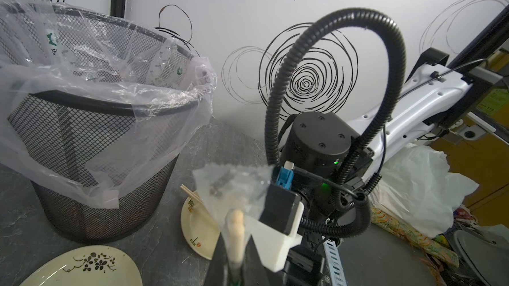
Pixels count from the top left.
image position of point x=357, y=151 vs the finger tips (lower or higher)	higher
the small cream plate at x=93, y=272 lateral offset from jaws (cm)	20.6 to the left
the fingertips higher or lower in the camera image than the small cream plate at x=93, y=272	higher
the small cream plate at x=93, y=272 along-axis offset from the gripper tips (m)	0.101
